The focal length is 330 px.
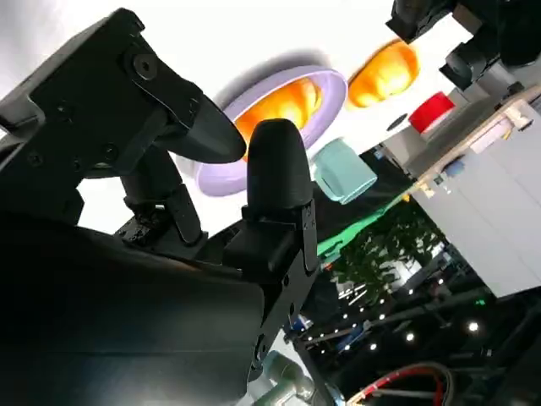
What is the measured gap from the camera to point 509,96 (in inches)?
67.26

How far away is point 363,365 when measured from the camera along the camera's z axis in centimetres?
520.2

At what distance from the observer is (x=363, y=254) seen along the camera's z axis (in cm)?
419.6

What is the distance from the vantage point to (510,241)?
2369 mm

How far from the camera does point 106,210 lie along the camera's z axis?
0.317 m

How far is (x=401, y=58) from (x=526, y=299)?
482.1 centimetres

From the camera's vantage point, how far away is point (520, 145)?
2057 mm

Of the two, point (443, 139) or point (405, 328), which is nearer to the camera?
point (443, 139)

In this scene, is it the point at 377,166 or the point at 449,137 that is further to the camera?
the point at 449,137

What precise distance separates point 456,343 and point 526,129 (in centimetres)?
359.4

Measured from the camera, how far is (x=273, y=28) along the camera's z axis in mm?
246

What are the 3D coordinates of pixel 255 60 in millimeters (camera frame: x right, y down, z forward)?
(-12, -117, 265)

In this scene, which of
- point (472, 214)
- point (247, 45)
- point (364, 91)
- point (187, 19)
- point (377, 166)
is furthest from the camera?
point (472, 214)

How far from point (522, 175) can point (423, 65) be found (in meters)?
2.108

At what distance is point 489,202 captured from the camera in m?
2.349

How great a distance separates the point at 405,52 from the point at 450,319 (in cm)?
510.6

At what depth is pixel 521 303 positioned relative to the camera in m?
4.016

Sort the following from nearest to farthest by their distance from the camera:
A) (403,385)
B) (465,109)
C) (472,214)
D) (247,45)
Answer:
(247,45)
(465,109)
(472,214)
(403,385)

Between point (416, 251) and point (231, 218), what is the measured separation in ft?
13.102

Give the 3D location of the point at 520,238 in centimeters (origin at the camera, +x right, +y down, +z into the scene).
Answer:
(176.0, 22.6, 231.4)

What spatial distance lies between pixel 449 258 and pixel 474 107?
3.138m

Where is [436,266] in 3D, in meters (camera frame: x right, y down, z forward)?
(2.301, 0.845, 4.577)

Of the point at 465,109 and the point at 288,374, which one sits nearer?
the point at 288,374
